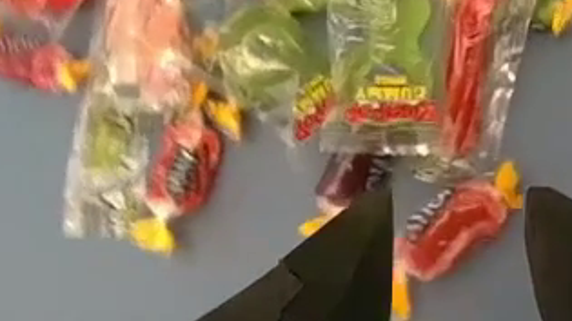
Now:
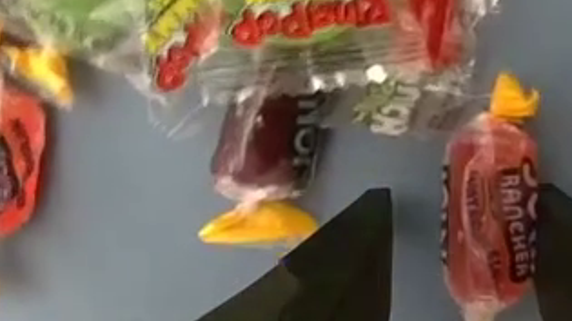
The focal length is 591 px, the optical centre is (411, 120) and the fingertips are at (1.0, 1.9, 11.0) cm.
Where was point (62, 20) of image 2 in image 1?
[245, 89]
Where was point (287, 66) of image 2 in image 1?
[371, 137]
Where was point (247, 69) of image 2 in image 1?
[348, 135]
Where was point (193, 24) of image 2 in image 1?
[321, 104]
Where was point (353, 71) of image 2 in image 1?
[409, 146]
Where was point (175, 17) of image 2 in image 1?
[311, 99]
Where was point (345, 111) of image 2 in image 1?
[402, 167]
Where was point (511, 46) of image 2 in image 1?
[512, 150]
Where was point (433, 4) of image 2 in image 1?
[464, 113]
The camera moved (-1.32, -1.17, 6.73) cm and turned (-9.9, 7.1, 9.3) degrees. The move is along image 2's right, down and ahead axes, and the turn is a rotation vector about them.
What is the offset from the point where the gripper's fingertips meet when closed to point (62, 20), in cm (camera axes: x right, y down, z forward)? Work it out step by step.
In image 1: (245, 89)
Lens distortion: small
Without the rotation = (245, 89) rotated by (9.9, -7.1, -9.3) degrees = (147, 17)
Parallax in x = 147 - 62 = 85 px
Pixels from centre = 147 - 411 = -264 px
Depth = (focal length * move right - pixels from centre * move ahead) / parallax = (591 * (-1.32) - (-264) * 6.73) / 85 = (-780.12 - (-1776.72)) / 85 = 996.6 / 85 = 11.7 cm
Right of the camera = (x - centre x) * depth / focal length = (62 - 411) * 11.7 / 591 = -6.9 cm
Down from the camera = (y - centre y) * depth / focal length = (20 - 120) * 11.7 / 591 = -2.0 cm
From the fingertips = (right, down, depth) - fingertips = (-6.9, -2.0, 11.7) - (1.0, 1.9, 11.0) = (-7.9, -3.9, 0.7) cm
Between the fingers? no
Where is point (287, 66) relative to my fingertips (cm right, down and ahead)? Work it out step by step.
In image 1: (371, 137)
Lens distortion: small
Without the rotation = (371, 137) rotated by (9.9, -7.1, -9.3) degrees = (291, 47)
Parallax in y = 47 - 66 = -19 px
Pixels from centre = 47 - 120 = -73 px
Depth = (focal length * move down - pixels from centre * move ahead) / parallax = (591 * (-1.17) - (-73) * 6.73) / (-19) = (-691.47 - (-491.29)) / (-19) = -200.18 / (-19) = 10.5 cm
Right of the camera = (x - centre x) * depth / focal length = (287 - 411) * 10.5 / 591 = -2.2 cm
Down from the camera = (y - centre y) * depth / focal length = (66 - 120) * 10.5 / 591 = -1.0 cm
From the fingertips = (right, down, depth) - fingertips = (-2.2, -1.0, 10.5) - (1.0, 1.9, 11.0) = (-3.2, -2.9, -0.5) cm
Between the fingers? no
